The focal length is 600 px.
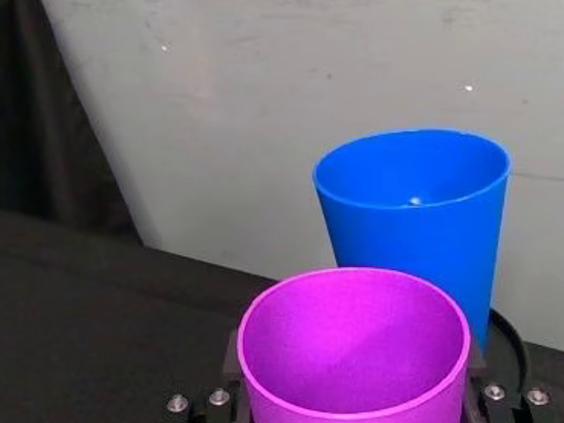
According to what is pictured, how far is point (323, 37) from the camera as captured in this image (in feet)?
2.075

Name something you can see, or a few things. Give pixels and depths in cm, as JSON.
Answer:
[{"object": "purple cup", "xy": [356, 374], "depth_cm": 15.8}, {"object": "blue cup", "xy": [414, 208], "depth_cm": 17.8}]

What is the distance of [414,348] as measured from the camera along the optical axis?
14.9 centimetres

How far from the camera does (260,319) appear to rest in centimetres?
14.6

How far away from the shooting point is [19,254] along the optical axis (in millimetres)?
542

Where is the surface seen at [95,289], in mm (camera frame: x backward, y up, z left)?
(-480, -59, 144)

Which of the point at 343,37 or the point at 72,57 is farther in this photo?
the point at 72,57

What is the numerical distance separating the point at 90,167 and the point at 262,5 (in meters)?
0.400

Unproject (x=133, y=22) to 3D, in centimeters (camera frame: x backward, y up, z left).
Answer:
(-78.4, 25.1, 19.6)

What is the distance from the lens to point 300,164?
0.756m

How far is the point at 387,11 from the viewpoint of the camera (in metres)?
0.572

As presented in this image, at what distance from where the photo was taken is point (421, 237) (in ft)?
0.602

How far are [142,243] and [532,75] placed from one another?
729mm

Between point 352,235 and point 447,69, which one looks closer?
point 352,235

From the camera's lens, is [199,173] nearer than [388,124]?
No

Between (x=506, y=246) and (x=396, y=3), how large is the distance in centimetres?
28.8

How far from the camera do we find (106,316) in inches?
17.69

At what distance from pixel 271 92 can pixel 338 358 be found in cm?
59.0
